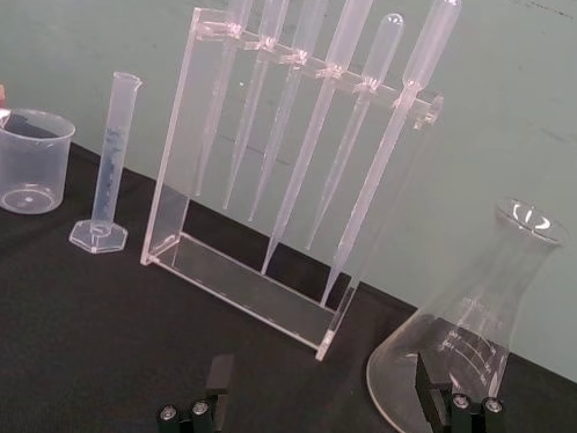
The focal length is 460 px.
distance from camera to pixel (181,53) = 0.69 m
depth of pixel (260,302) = 0.35 m
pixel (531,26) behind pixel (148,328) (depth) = 0.21 m
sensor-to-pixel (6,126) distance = 0.35 m
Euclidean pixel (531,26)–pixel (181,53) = 0.48 m
